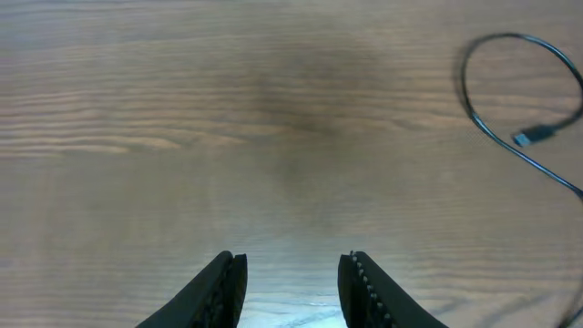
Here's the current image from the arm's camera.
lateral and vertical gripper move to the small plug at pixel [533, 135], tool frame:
Right by 10.4 inches, then down by 1.6 inches
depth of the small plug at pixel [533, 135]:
12.8 inches
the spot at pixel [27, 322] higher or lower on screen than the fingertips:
Lower
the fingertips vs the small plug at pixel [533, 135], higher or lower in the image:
Lower
